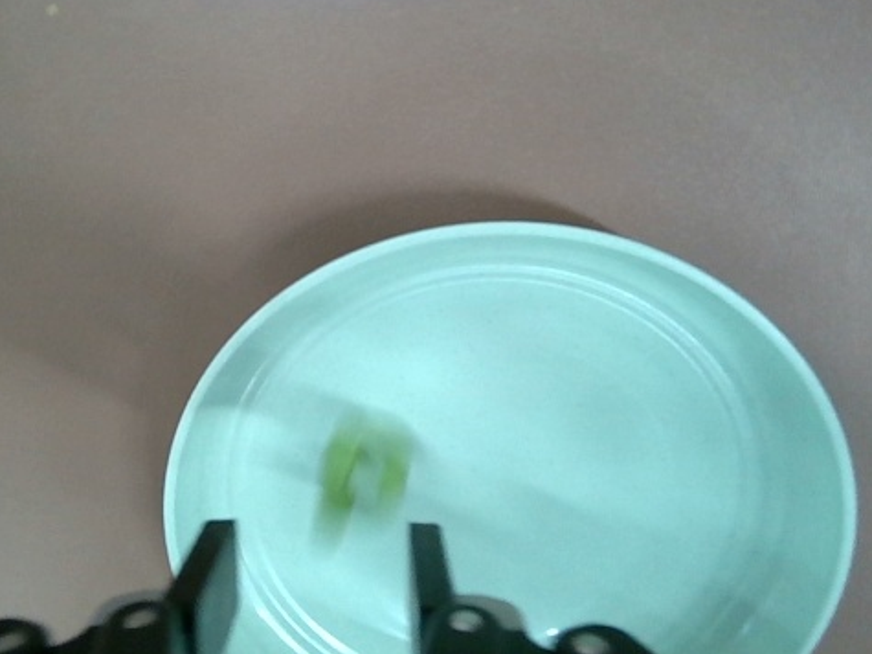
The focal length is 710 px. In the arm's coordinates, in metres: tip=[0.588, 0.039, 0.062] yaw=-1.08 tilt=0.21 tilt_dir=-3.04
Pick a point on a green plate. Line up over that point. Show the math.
Green plate: pixel (630, 454)
Where the gripper would land: (350, 438)
Offset right in the picture ~ 0.086 m
Offset up in the picture ~ -0.003 m
Picture right, in the arm's axes = (cos(yaw), sin(yaw)) = (cos(-1.08), sin(-1.08)) = (0.471, -0.882)
Picture up, in the arm's axes = (-sin(yaw), cos(yaw)) = (0.882, 0.471)
Move = offset right * picture right + offset up * picture up = 0.086 * (0.471, -0.882) + (-0.003) * (0.882, 0.471) = (0.038, -0.077) m
Goal = tip + move = (0.588, 0.039) + (0.038, -0.077) = (0.626, -0.038) m
Length of the move = sqrt(0.038**2 + (-0.077)**2) = 0.086 m
Already lined up (within 0.02 m)? 0.086 >= 0.02, so no
